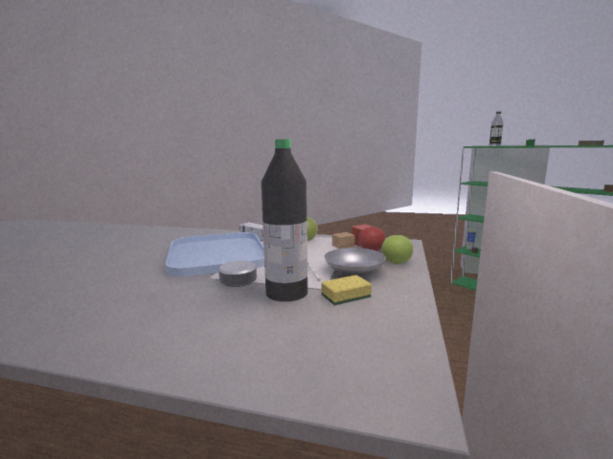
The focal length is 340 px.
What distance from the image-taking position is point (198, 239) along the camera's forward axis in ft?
3.638

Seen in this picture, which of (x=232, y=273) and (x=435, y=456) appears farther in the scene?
(x=232, y=273)

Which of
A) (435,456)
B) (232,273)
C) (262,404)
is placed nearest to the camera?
(435,456)

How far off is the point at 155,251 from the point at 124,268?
141 millimetres

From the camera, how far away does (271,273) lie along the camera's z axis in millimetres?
675

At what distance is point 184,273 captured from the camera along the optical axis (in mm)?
819

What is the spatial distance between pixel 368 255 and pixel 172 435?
982 mm

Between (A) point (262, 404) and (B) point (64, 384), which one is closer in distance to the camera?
(A) point (262, 404)

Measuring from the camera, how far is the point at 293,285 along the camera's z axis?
0.674 m

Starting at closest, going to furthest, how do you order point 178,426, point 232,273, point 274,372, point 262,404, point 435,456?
point 435,456
point 262,404
point 274,372
point 232,273
point 178,426

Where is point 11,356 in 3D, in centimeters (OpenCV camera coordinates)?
(-44.2, 19.0, 51.6)

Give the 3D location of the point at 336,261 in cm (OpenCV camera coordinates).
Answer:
(7.6, 8.1, 87.1)

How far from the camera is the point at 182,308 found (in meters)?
0.662

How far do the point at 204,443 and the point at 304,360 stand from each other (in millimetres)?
955

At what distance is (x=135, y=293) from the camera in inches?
28.93

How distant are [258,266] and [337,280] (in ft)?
0.805

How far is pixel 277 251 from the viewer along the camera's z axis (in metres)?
0.657

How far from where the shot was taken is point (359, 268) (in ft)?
2.500

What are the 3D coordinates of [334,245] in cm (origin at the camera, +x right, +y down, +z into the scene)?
(8.5, 4.8, 104.1)

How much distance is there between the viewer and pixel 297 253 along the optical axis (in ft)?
2.177

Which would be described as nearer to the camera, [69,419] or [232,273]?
[232,273]

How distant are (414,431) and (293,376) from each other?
163 mm

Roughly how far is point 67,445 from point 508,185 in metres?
1.612
